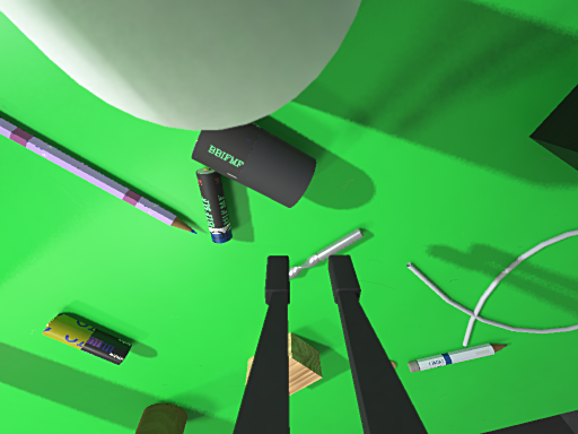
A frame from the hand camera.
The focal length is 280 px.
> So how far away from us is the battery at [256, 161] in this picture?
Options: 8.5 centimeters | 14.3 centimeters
14.3 centimeters
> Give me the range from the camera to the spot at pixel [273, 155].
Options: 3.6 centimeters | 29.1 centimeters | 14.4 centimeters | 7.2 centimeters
14.4 centimeters
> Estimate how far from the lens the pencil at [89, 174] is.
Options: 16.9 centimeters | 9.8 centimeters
16.9 centimeters
